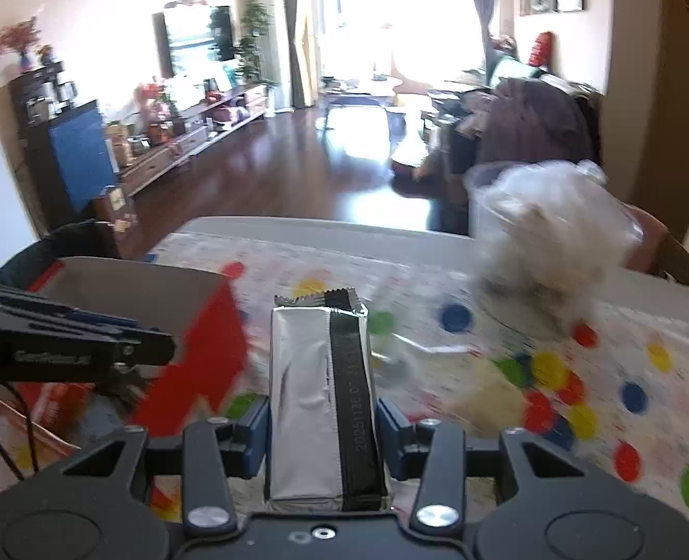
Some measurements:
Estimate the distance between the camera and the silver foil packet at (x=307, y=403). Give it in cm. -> I'd say 13.4 centimeters.
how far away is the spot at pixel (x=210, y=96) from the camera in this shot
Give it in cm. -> The spot at pixel (x=210, y=96) sits about 327.5 centimeters away.
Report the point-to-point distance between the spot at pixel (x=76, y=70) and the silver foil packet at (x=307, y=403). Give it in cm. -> I'd say 288.4 centimeters.
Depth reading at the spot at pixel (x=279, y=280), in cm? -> Around 53.1 centimeters.
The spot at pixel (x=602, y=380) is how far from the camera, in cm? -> Around 36.8 centimeters.
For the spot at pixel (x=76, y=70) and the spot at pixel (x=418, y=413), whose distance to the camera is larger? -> My answer is the spot at pixel (x=76, y=70).
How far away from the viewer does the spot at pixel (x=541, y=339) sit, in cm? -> I'd say 42.3 centimeters.
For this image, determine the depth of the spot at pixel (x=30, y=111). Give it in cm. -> I'd estimate 150.9 centimeters.
